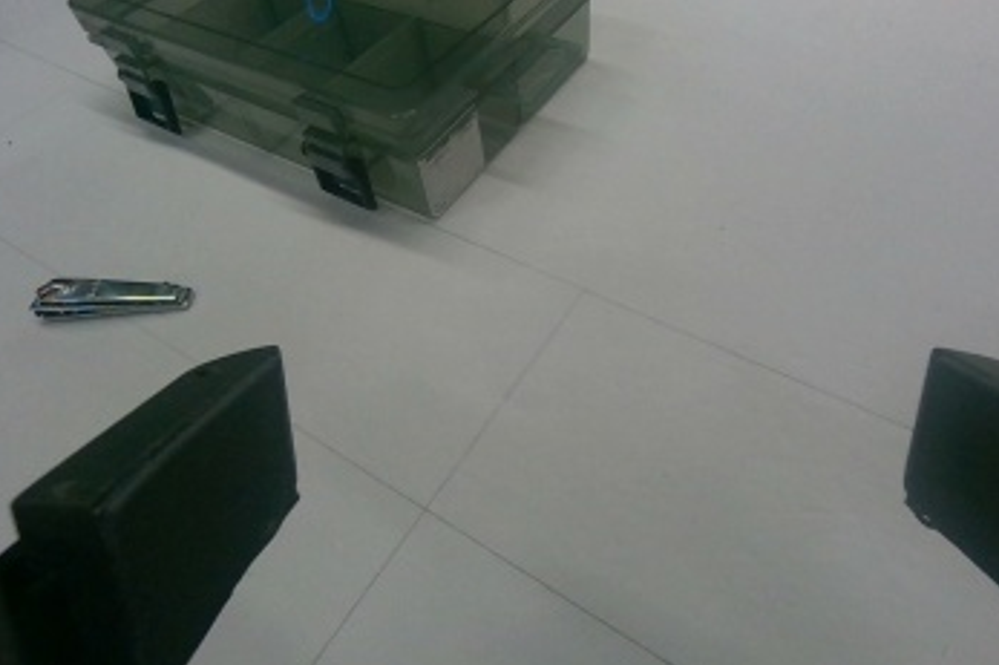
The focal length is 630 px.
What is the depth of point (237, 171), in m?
0.277
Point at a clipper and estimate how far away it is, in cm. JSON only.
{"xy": [110, 297], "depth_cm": 23.0}
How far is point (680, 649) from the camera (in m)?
0.158
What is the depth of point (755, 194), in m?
0.245
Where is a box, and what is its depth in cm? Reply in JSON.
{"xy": [344, 82], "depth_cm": 22.1}
